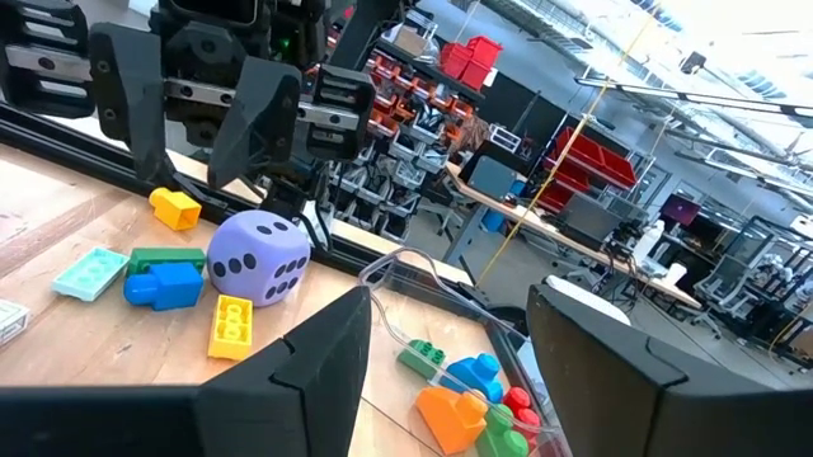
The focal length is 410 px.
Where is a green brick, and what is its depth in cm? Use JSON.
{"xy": [147, 255], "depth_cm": 38.5}
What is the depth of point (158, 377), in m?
0.316
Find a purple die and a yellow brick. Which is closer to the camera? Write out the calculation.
Purple die: pixel (258, 254), depth ≈ 41.3 cm
Yellow brick: pixel (230, 338), depth ≈ 35.9 cm
Compare the depths: 35.9 < 41.3
Answer: yellow brick
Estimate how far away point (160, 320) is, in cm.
36.7
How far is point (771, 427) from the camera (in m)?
0.041
